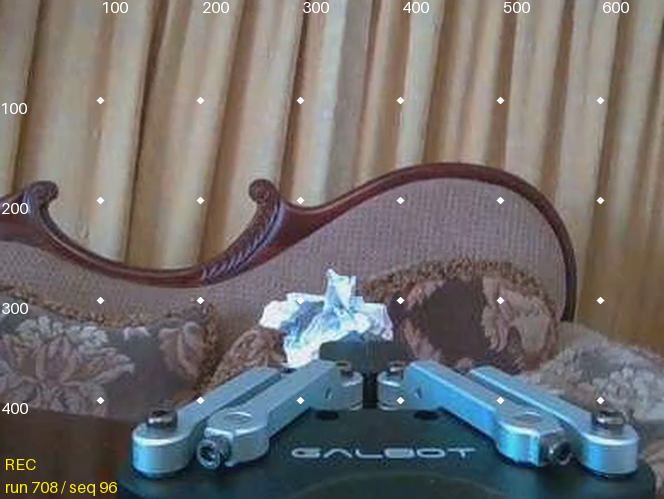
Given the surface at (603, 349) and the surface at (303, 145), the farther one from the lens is the surface at (303, 145).
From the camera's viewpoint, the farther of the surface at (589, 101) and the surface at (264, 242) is the surface at (589, 101).
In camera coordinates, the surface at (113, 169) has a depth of 7.2 feet.
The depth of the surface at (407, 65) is 7.1 feet.
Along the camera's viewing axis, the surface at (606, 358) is 4.4 feet out.
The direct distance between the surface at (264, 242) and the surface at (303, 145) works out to 1.9 feet.
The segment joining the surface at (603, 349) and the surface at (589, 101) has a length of 3.6 feet.
